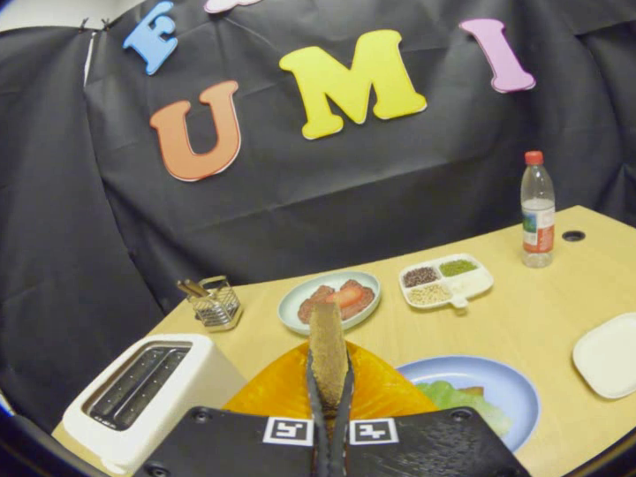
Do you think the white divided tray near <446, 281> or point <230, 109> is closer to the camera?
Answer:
Closer: the white divided tray near <446, 281>
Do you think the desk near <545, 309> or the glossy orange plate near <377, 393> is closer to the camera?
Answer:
Closer: the glossy orange plate
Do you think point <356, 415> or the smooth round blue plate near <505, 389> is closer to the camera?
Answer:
Closer: point <356, 415>
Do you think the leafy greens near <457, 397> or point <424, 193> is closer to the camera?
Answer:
Closer: the leafy greens near <457, 397>
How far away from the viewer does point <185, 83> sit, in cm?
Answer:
Its depth is about 69.0cm.
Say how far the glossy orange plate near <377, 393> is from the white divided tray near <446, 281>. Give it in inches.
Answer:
Straight line: 16.9in.
